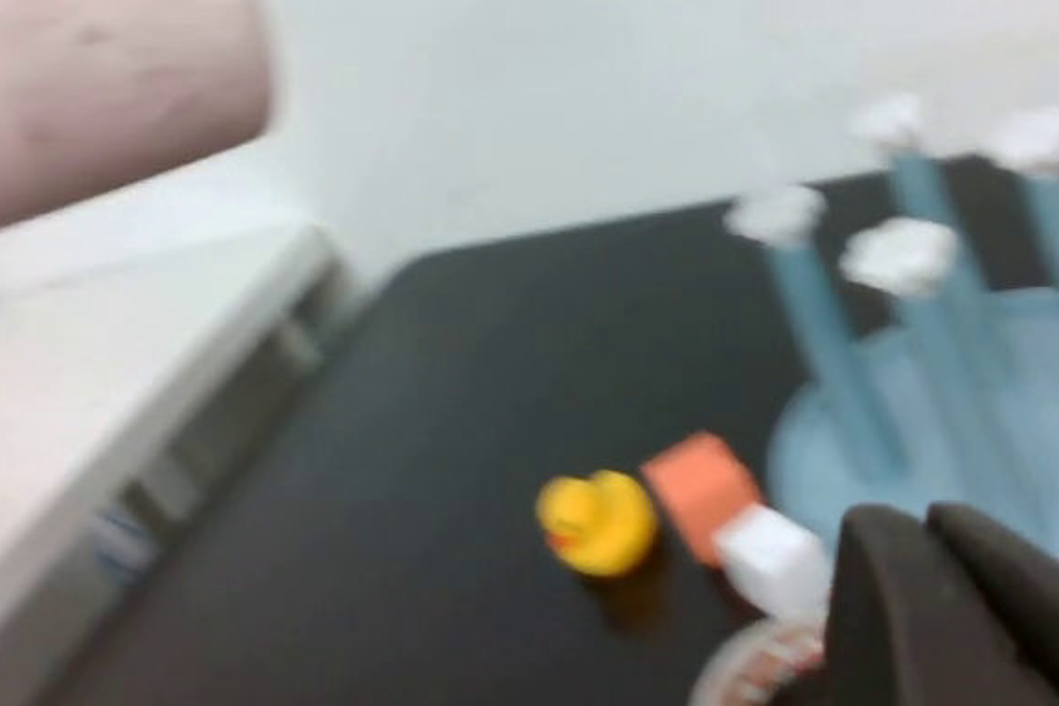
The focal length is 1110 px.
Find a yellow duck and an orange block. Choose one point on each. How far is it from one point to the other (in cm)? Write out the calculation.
Yellow duck: pixel (596, 523), depth ≈ 49.4 cm
Orange block: pixel (697, 482), depth ≈ 46.9 cm
Difference across the image ≈ 4.6 cm
Depth difference = 49.4 − 46.9 = 2.5 cm
Straight-line distance = √(difference across the image² + depth difference²) = √(4.6² + 2.5²) = 5.2 cm
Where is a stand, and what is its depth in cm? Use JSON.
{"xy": [881, 432], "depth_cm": 45.5}
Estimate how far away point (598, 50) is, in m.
0.76
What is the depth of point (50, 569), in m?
0.83
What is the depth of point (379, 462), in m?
0.69
